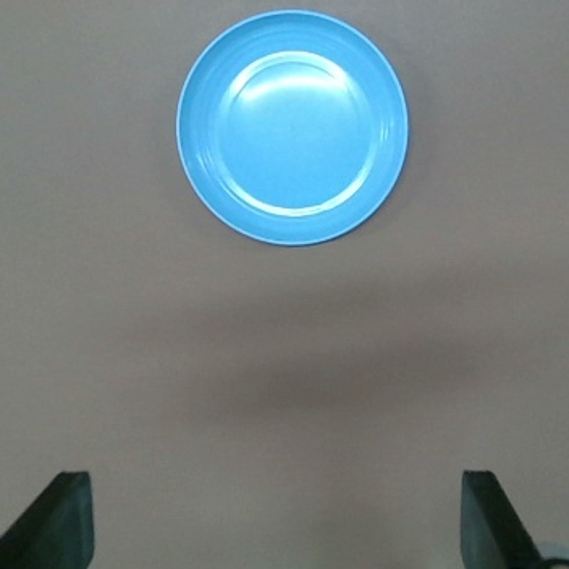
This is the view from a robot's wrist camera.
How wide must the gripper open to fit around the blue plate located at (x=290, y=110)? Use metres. 0.195 m
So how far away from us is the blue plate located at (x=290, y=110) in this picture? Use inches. 21.7 in
